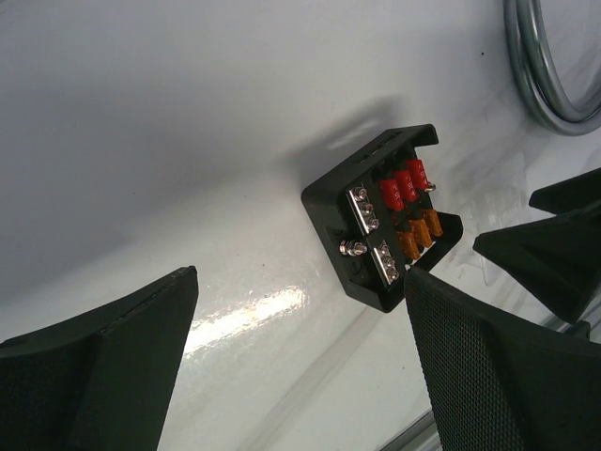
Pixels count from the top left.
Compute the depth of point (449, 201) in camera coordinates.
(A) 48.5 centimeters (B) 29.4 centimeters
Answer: (B) 29.4 centimeters
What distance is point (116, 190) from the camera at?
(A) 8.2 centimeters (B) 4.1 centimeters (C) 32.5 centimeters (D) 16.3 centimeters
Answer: (D) 16.3 centimeters
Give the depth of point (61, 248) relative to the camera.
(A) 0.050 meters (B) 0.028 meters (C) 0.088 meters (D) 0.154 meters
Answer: (D) 0.154 meters
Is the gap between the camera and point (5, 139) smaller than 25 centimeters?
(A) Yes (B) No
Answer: (A) Yes
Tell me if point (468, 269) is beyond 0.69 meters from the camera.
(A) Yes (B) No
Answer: (B) No
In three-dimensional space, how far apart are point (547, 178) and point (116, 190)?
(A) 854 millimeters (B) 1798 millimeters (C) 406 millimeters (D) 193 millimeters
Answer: (C) 406 millimeters
